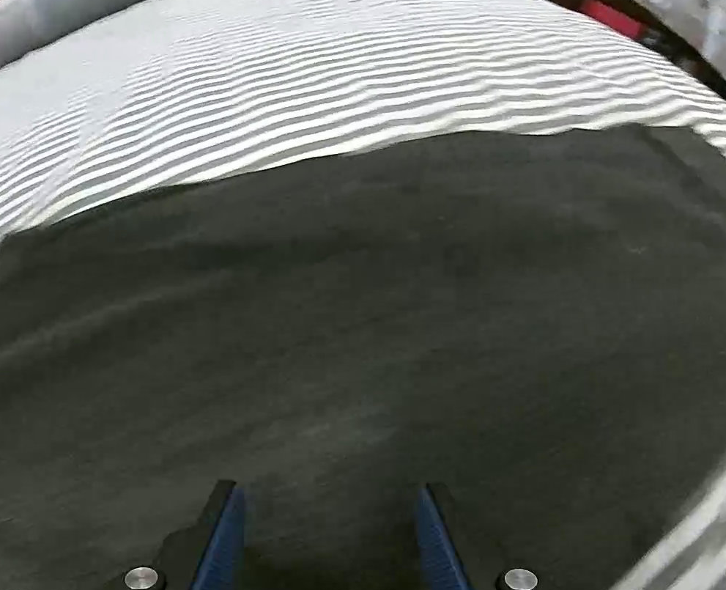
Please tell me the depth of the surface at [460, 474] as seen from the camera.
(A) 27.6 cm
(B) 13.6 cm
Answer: B
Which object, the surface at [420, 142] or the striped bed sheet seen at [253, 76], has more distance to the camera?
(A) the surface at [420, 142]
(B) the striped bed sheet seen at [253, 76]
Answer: B
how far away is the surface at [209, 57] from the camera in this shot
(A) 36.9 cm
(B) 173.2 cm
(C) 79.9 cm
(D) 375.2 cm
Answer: A
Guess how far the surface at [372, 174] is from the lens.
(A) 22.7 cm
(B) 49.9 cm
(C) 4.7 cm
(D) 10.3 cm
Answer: A
